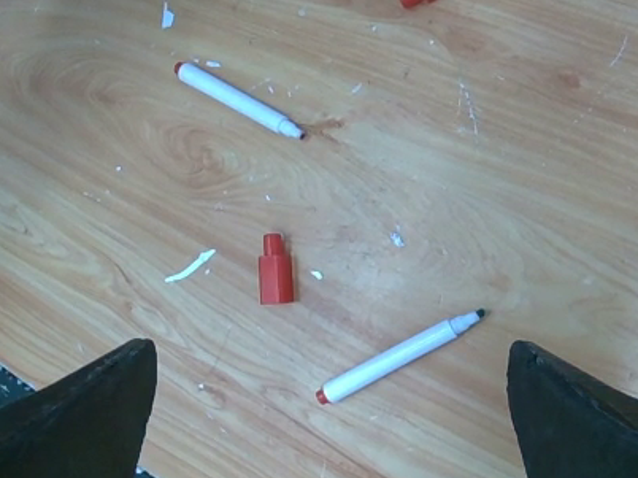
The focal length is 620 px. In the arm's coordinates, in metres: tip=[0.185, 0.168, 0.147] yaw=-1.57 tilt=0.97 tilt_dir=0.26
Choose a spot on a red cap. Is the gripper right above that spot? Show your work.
Red cap: at (275, 269)
Where the gripper would land: (422, 333)
Error right in the image ≈ -0.070 m
Error up in the image ≈ 0.029 m
Image right, in the arm's axes = (cos(yaw), sin(yaw)) = (cos(-1.57), sin(-1.57)) = (0.001, -1.000)
Image up, in the arm's axes = (-sin(yaw), cos(yaw)) = (1.000, 0.001)
Move = error right × image right + error up × image up = -0.070 × (0.001, -1.000) + 0.029 × (1.000, 0.001) = (0.029, 0.070) m
New position = tip + move = (0.185, 0.168) + (0.029, 0.070) = (0.214, 0.238) m
Distance to move = √(0.029² + 0.070²) = 0.076 m
Lined up (within 0.02 m)? 0.076 ≥ 0.02, so no
